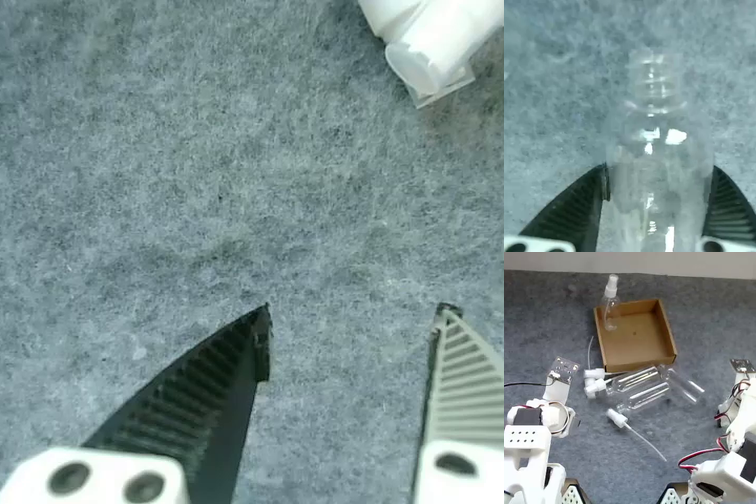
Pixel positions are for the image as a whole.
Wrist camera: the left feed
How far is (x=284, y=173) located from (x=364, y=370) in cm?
7.2

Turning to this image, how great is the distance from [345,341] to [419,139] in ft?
0.23

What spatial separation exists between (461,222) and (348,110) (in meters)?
0.05

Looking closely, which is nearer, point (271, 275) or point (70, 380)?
point (271, 275)

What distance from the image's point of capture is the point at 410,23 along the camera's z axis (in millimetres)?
112

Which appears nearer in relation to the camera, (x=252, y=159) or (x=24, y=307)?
(x=252, y=159)

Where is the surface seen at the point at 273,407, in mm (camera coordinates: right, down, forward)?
(8, 55, 168)

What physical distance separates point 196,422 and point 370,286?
84mm

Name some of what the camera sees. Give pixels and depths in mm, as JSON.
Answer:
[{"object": "white spray tops", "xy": [440, 36], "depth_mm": 111}]

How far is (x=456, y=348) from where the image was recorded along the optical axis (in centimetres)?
10.6

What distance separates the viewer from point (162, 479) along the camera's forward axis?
0.07 meters

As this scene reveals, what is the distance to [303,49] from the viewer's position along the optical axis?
15.0 cm

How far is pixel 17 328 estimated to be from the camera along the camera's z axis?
0.19 m

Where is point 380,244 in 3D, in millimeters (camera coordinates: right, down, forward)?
(42, -2, 152)

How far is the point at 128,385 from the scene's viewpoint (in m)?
0.18

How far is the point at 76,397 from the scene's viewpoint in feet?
0.61

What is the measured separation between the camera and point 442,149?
0.14 m
